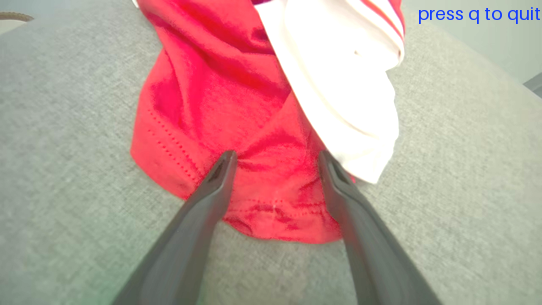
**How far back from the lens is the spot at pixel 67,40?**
0.080 m

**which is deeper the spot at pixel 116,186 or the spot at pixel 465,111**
The spot at pixel 465,111

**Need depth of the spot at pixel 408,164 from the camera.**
0.084 m

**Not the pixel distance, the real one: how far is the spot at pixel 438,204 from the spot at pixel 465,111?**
0.061 m

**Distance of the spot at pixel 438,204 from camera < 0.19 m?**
Yes

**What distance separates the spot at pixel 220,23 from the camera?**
0.084 m

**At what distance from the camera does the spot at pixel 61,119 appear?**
0.068 m

